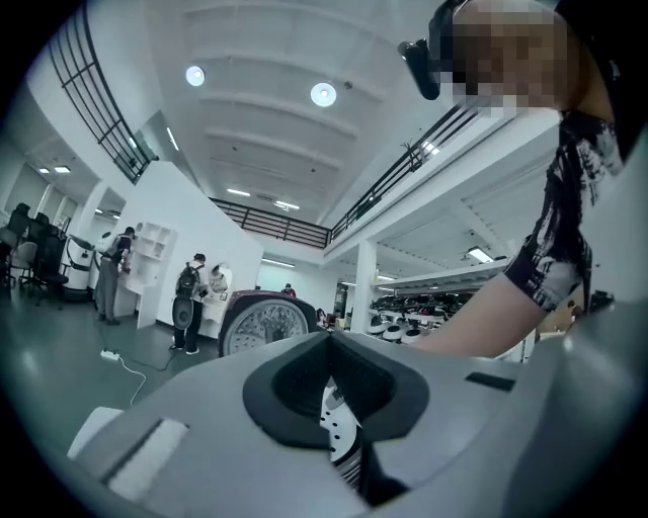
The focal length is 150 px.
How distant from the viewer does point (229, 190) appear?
7104 millimetres

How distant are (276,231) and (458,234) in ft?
15.779

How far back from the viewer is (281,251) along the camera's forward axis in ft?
14.747

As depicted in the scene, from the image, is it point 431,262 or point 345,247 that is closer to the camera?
point 345,247

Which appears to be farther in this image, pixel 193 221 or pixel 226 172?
pixel 226 172

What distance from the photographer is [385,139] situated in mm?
3606

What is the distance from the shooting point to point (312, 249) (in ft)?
16.015

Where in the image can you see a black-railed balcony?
(272, 219)

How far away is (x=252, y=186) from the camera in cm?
683.6

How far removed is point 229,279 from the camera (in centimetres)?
264.4

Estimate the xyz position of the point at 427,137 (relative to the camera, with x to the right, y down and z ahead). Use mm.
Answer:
(1587, -1875, 1749)

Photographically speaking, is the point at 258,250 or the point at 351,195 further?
the point at 351,195

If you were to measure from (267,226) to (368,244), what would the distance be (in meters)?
3.453

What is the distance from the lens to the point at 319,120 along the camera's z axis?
152.05 inches

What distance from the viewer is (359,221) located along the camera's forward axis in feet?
9.665

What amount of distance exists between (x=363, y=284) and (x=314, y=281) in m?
3.649

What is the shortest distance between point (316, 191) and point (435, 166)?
6.205 metres

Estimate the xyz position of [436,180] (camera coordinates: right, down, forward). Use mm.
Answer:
(1248, -863, 1392)
